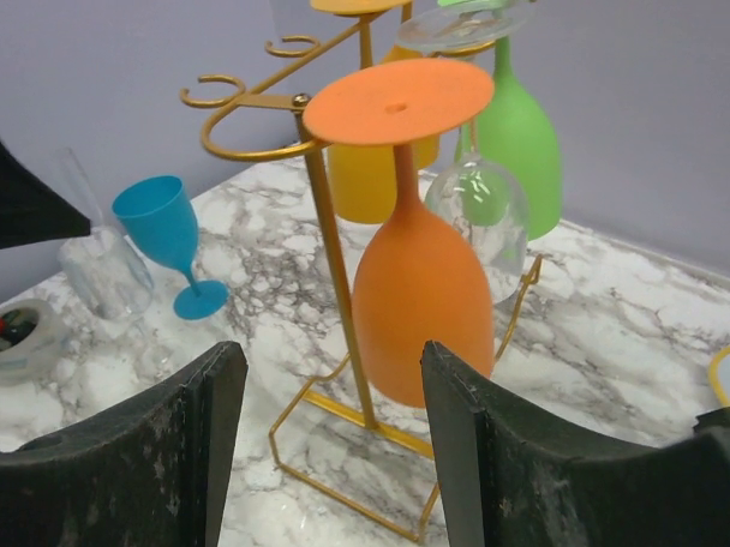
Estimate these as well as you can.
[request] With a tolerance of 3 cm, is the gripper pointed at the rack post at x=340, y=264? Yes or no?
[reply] No
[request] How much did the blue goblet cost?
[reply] I can't tell what the blue goblet cost from a photo.
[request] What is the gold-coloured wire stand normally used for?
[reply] It is normally used for hanging stemmed glasses upside down to store or dry them.
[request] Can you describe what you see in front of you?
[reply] I see a gold-coloured wire rack on a white marble-patterned surface, with orange, green, yellow and clear stemmed glasses hanging upside down from it. A blue goblet stands to the left of the rack, near a clear glass. My dark gripper fingers are in the foreground, and a plain greyish wall is behind everything.
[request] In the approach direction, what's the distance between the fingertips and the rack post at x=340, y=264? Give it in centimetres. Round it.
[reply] 11 cm
